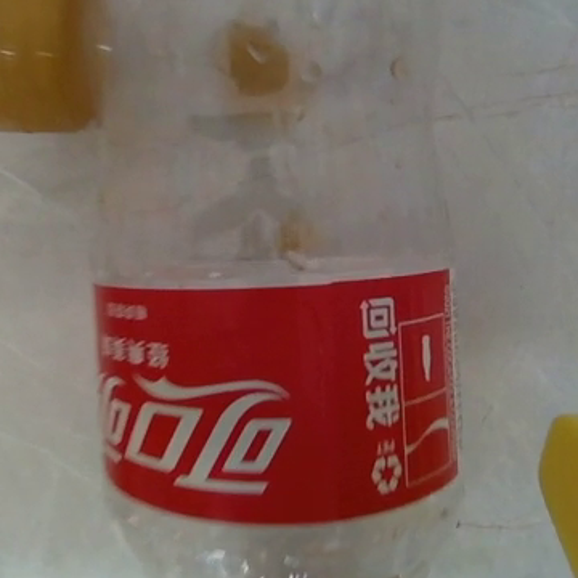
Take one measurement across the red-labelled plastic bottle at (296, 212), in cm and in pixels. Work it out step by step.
Physical size ~ 7.7 cm
Endpoints: (101, 221), (443, 207)
Apparent size = sqrt((443 - 101)**2 + (221 - 207)**2) = 342 px
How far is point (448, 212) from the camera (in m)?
0.140
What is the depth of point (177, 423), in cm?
8.5
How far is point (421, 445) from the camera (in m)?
0.085
